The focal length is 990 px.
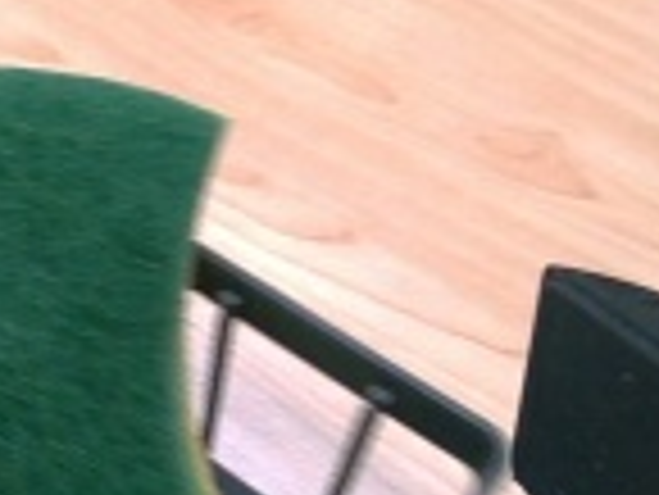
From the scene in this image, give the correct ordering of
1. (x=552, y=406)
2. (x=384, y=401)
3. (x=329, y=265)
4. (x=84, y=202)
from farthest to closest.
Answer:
(x=329, y=265) → (x=384, y=401) → (x=84, y=202) → (x=552, y=406)

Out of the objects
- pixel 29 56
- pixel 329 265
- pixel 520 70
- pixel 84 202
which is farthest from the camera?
pixel 520 70

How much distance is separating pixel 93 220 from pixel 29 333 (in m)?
0.018

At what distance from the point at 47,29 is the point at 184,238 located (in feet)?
0.749

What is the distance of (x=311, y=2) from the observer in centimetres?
36.3

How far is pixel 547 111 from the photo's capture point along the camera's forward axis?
34.6 cm

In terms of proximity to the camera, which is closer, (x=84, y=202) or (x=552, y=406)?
(x=552, y=406)

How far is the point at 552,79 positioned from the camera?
356 millimetres

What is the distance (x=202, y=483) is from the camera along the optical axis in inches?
5.34

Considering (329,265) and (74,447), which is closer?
(74,447)

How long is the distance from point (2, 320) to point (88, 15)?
23.5 centimetres

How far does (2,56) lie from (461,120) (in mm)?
153

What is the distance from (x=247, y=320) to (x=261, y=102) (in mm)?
179

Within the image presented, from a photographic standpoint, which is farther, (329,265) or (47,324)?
(329,265)

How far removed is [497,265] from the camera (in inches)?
11.86

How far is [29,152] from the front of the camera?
12.8cm

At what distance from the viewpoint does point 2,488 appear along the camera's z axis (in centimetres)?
13.1

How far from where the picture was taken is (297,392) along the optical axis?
0.263m

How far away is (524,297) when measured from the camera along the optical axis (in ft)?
0.971

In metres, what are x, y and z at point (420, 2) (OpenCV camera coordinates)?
(0.030, -0.087, 0.371)

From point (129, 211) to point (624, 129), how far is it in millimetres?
247

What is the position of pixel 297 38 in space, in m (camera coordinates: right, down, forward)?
(-0.013, -0.072, 0.349)

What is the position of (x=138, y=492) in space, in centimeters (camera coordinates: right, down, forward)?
(-2.6, 3.4, 13.3)
